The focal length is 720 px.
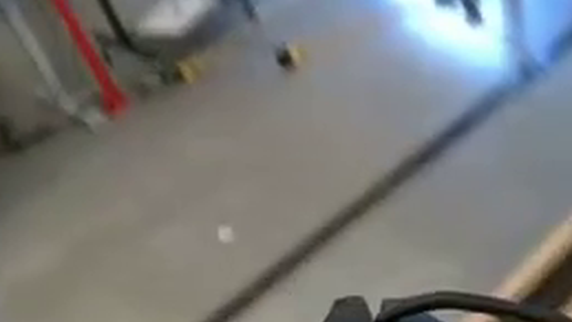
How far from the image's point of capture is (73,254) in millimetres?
2242

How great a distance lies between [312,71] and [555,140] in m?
1.084

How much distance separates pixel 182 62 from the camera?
3.155 meters

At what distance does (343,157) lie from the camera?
220.3 centimetres

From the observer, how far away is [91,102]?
3236 mm

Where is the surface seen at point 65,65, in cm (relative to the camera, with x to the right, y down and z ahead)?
(-101.3, -43.5, 333.9)

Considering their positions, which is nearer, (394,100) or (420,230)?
(420,230)

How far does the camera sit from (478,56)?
96.40 inches

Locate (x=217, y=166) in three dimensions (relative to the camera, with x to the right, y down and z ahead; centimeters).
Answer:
(-23.0, 2.2, 241.6)

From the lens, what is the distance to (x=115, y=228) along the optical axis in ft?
7.497

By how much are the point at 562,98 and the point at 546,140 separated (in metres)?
0.206

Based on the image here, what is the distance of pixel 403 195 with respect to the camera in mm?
1945

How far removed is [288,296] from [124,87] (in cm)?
179.9

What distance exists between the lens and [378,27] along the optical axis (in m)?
2.890

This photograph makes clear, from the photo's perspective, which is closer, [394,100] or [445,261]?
[445,261]

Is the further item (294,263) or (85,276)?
(85,276)

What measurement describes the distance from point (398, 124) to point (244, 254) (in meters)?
0.668
